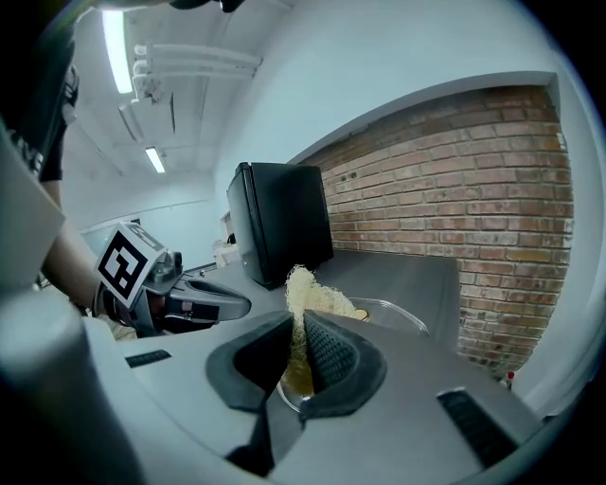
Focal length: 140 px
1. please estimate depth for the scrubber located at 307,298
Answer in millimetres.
The depth is 112 mm.
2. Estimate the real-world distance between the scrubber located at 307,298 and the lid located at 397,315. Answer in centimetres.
Straight line: 29.9 cm.
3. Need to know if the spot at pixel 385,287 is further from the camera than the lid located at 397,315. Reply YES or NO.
YES
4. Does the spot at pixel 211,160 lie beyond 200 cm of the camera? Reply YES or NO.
YES
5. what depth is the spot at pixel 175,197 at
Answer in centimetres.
The spot at pixel 175,197 sits about 322.5 cm away.
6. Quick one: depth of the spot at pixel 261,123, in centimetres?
Somewhere near 112.8 cm.
